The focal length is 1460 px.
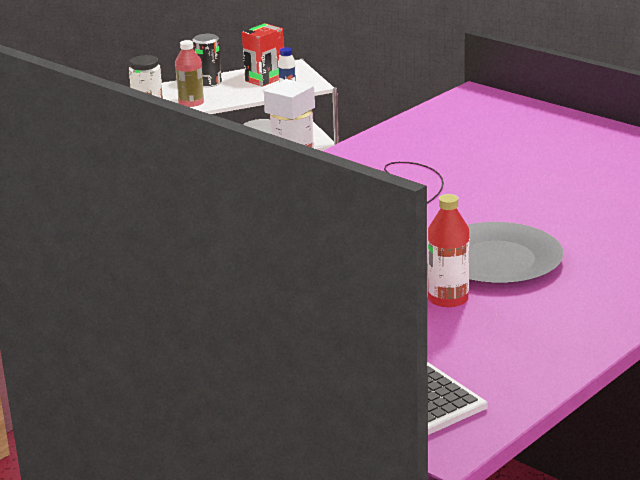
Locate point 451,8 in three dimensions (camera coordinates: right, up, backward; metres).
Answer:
(0.427, 0.752, -4.738)

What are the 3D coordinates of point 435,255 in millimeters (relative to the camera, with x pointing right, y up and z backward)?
(181, -24, -2280)

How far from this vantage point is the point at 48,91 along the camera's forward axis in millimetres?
2048

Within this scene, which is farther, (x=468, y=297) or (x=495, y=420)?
(x=468, y=297)

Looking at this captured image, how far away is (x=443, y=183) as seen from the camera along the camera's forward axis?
107.03 inches

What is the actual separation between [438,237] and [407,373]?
54.6 centimetres

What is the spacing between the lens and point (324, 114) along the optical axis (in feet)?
16.765

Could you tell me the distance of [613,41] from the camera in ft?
14.970

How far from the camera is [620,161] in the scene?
2.784 m

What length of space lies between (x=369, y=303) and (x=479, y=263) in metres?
0.714

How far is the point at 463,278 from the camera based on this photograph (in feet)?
7.541

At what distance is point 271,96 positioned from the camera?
8.216 ft

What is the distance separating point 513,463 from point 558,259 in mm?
1219

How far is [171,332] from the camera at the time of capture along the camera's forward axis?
6.752 feet

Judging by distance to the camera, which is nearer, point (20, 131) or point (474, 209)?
point (20, 131)

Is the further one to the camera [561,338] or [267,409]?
[561,338]

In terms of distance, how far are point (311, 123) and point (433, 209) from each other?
0.280 m
